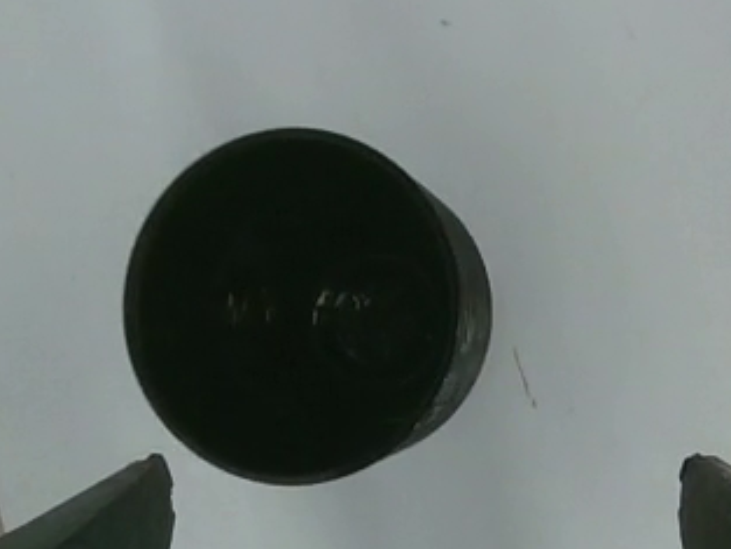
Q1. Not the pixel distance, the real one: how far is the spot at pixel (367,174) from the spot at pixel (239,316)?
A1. Close to 0.063 m.

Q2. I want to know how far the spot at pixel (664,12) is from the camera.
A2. The spot at pixel (664,12) sits about 0.354 m away.

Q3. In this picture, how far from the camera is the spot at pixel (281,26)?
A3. I'd say 0.396 m.

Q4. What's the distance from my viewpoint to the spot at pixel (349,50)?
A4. I'd say 0.387 m.

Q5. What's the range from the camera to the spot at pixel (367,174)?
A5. Around 0.259 m.

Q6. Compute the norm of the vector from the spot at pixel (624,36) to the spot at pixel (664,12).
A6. About 0.017 m.

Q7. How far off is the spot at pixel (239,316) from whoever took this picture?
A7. That's 0.287 m.

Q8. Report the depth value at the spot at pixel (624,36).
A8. Estimated at 0.358 m.

